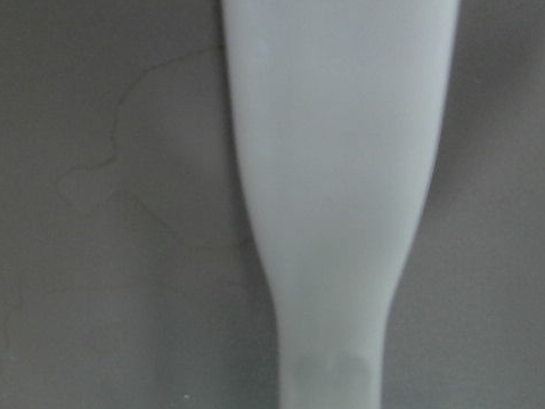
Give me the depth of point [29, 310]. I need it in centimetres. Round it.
20 cm.
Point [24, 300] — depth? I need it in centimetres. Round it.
The camera is 20 cm from point [24, 300].
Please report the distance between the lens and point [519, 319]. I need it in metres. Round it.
I'd say 0.20 m.
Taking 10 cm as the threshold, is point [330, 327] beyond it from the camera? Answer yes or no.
yes
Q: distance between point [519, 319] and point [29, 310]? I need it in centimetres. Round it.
Straight line: 19 cm.
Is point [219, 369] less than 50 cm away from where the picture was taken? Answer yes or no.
yes
